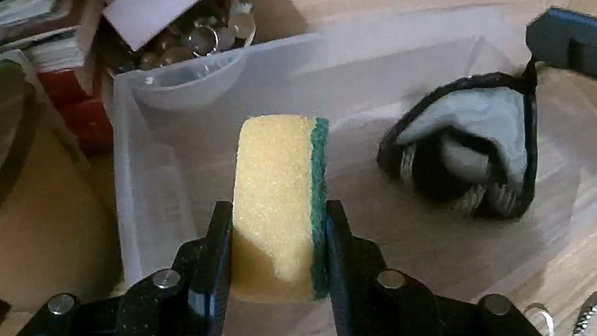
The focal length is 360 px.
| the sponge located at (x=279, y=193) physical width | 0.028 metres |
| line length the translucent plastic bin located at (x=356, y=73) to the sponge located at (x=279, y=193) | 0.136 metres |
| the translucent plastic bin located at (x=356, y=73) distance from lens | 0.220 metres |
